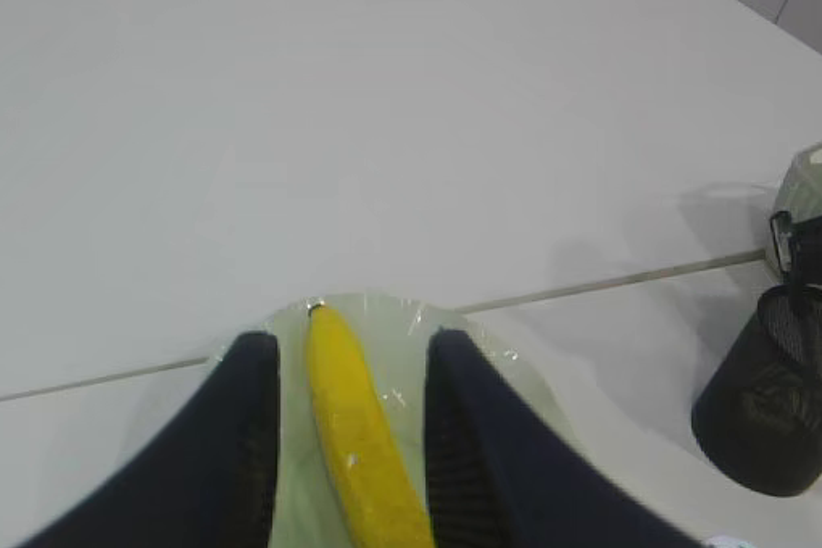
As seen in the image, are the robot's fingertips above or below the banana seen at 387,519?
above
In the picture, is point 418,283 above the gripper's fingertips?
yes
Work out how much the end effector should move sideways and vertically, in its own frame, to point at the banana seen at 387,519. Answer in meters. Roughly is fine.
0.02 right and 0.23 down
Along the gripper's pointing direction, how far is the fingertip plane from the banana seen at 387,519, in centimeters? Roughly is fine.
21
